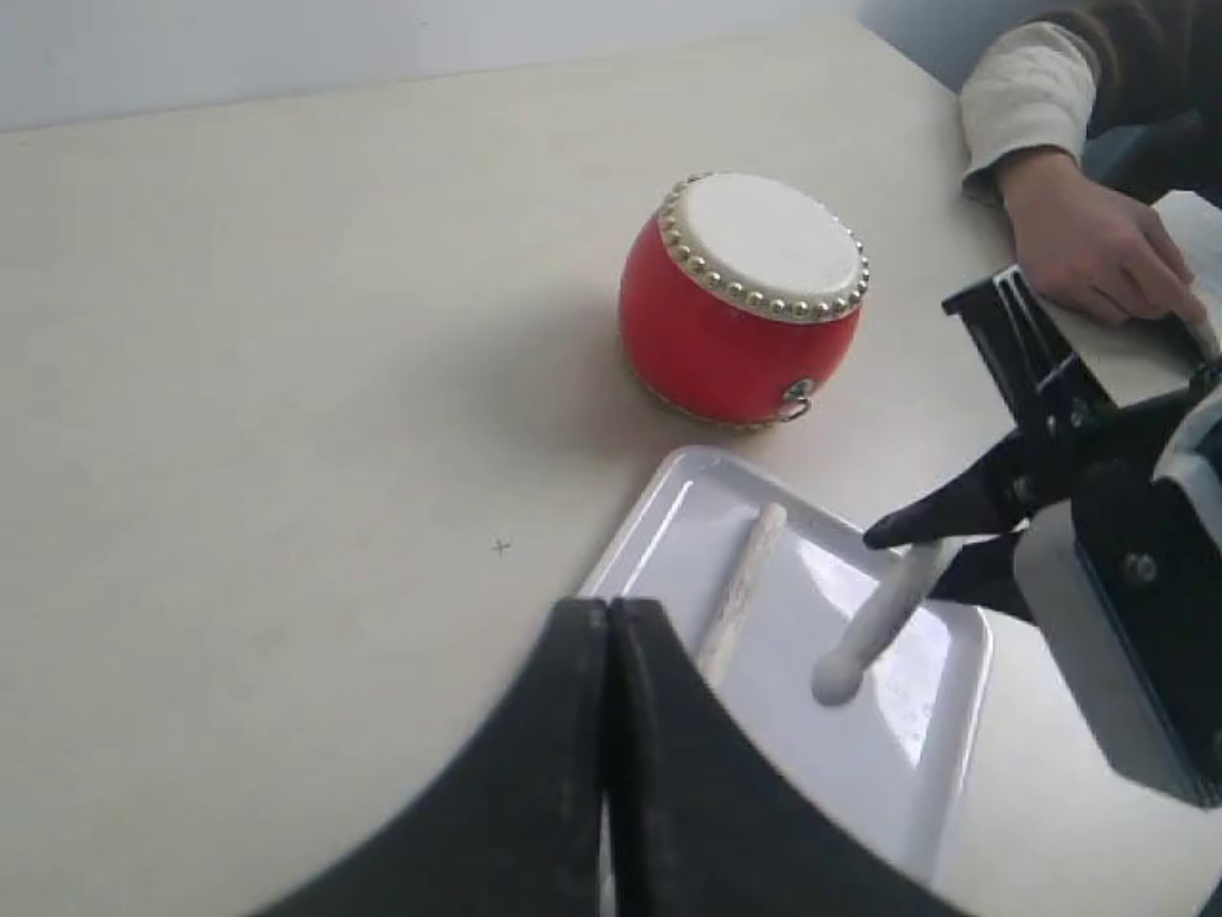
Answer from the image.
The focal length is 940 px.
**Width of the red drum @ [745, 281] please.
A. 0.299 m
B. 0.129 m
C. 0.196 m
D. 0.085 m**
B

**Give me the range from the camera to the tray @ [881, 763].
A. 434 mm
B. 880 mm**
A

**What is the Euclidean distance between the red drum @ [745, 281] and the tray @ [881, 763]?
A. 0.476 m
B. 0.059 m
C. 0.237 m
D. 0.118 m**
C

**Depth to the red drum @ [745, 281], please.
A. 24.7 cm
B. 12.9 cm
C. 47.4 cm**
C

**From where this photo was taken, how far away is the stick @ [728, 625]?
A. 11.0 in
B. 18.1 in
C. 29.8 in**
B

